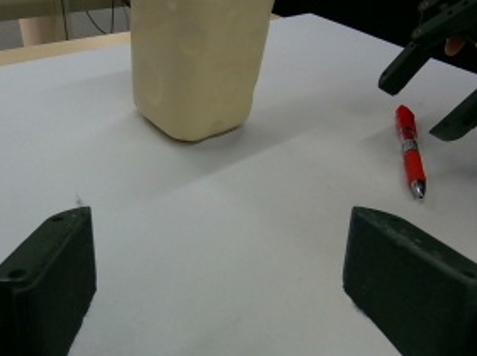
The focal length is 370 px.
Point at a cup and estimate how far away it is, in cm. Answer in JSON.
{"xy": [196, 65], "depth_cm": 24.8}
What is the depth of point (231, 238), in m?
0.233
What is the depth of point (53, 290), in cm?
7.2
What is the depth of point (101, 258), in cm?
21.2
